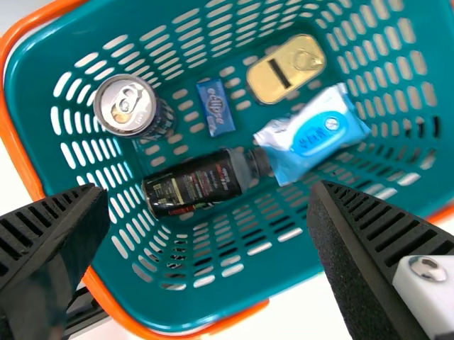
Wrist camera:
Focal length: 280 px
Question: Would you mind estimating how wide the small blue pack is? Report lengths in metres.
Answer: 0.035 meters.

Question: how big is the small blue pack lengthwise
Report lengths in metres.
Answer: 0.073 meters.

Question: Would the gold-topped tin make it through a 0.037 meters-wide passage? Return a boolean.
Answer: False

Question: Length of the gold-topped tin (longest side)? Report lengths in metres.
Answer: 0.100 meters.

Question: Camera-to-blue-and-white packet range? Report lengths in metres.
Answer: 0.353 meters.

